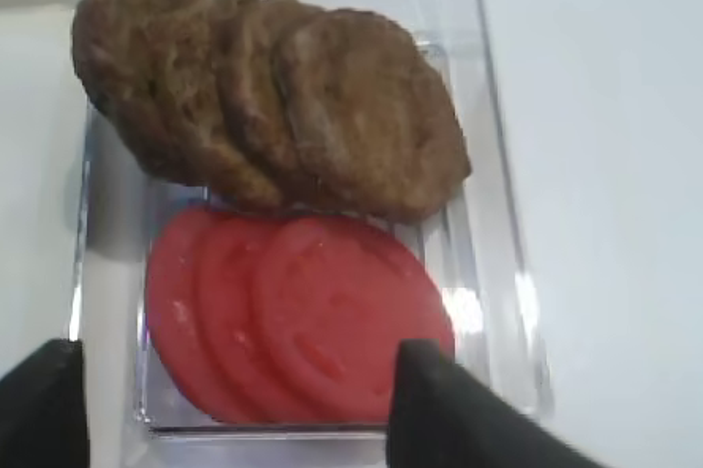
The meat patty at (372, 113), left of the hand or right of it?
right
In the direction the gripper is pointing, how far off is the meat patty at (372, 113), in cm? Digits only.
18.3
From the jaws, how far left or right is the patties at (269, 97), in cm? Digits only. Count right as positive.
1.2
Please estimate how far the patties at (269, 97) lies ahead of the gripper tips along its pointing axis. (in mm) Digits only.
177
